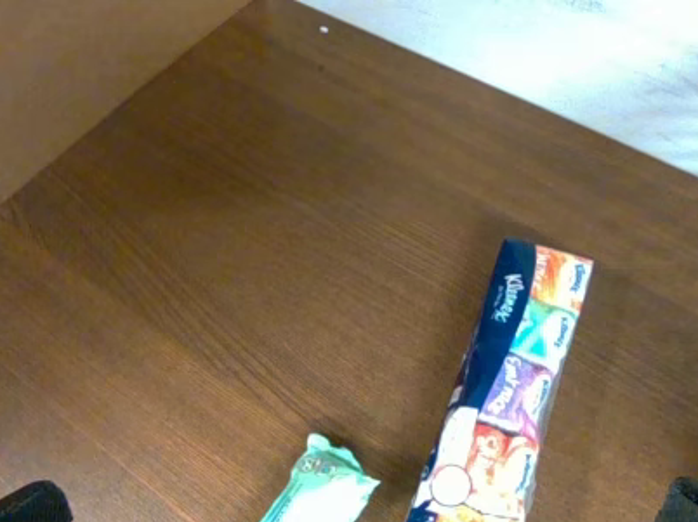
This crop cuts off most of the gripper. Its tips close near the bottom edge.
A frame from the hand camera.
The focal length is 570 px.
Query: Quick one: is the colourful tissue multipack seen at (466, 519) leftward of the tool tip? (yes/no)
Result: No
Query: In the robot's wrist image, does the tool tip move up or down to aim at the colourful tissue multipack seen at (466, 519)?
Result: In the picture, down.
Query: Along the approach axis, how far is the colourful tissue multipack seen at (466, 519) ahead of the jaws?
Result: 19cm.
